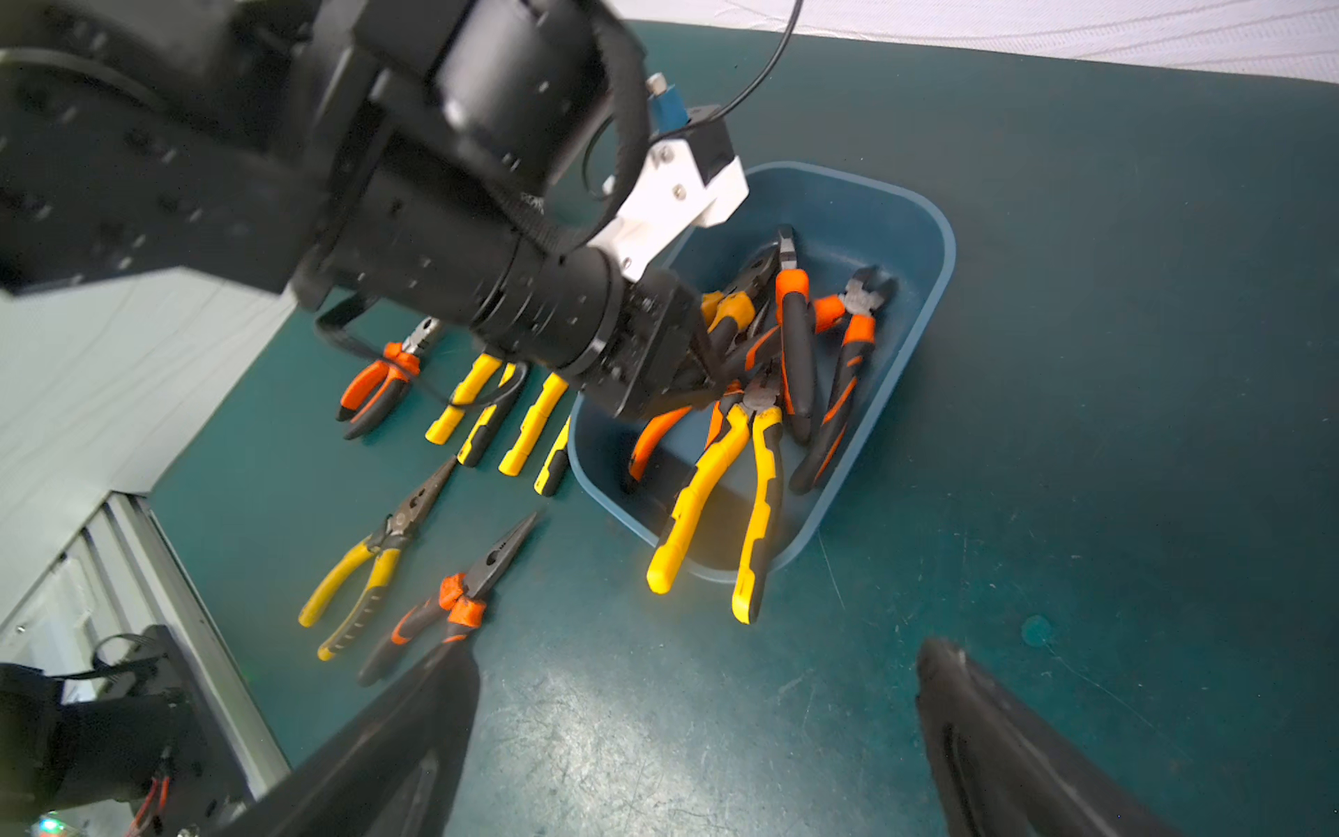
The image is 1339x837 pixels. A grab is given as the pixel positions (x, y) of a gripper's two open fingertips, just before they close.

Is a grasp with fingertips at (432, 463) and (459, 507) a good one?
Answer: No

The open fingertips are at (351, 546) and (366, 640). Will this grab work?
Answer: Yes

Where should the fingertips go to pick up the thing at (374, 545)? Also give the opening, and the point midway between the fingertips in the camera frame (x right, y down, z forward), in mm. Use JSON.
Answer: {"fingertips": [[372, 514], [426, 558]], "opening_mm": 77, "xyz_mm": [-235, 98, 385]}

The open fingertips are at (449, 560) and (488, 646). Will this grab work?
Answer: Yes

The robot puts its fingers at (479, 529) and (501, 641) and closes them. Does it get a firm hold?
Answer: Yes

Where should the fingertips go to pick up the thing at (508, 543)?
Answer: [[444, 571], [470, 653]]

